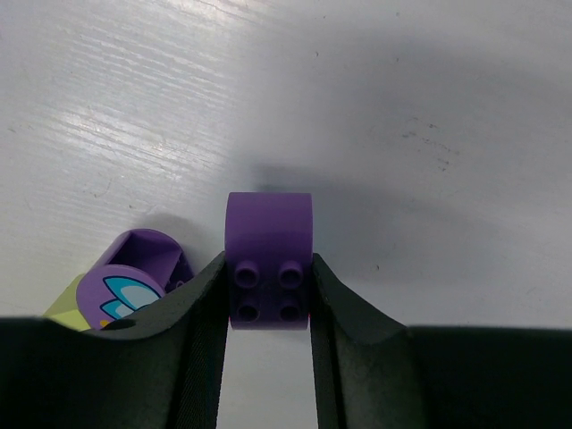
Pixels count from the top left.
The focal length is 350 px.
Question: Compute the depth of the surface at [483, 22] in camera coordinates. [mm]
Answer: 126

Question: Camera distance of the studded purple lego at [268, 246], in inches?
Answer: 5

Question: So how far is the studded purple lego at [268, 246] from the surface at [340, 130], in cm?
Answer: 6

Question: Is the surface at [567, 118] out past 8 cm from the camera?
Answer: yes

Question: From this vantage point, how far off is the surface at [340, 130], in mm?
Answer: 143

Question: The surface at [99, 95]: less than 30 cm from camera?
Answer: yes

